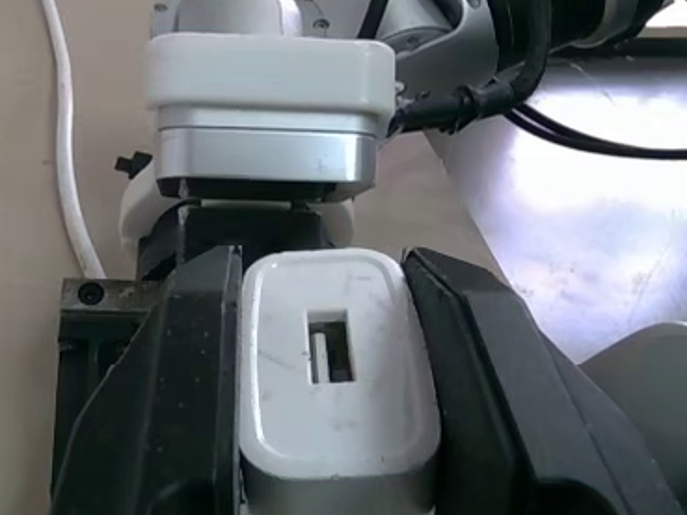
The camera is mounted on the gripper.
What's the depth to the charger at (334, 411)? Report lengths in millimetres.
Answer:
approximately 80 mm
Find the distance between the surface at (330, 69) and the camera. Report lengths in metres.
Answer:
approximately 0.138 m
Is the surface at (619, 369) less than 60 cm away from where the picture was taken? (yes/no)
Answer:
yes
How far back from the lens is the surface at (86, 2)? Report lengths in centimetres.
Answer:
approximately 40.1 cm
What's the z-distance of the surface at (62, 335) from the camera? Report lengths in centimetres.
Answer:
approximately 16.7 cm
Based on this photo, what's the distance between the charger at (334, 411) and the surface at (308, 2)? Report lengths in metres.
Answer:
approximately 0.185 m
